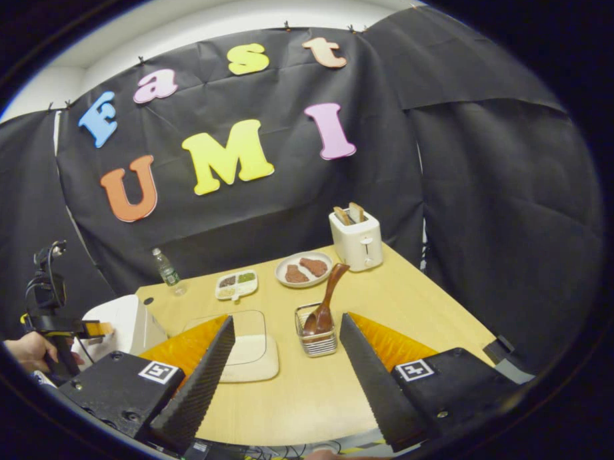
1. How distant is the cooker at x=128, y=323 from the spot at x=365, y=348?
0.482 m
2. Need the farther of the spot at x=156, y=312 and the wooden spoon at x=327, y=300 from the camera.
the spot at x=156, y=312
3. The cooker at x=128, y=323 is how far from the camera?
0.293 m
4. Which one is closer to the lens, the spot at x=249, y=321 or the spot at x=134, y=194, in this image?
the spot at x=249, y=321
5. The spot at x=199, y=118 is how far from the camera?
0.754 m
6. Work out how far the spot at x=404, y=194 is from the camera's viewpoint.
1.019 m
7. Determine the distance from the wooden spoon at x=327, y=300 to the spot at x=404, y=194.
0.852 m
